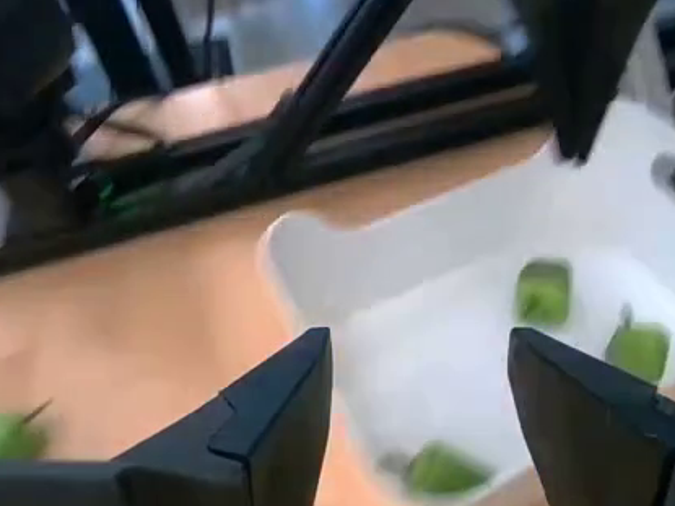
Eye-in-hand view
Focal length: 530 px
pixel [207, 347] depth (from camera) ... 28.8 cm
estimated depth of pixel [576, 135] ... 15.9 cm
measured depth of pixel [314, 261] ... 25.1 cm
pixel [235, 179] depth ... 35.4 cm
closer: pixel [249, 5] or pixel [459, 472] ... pixel [459, 472]
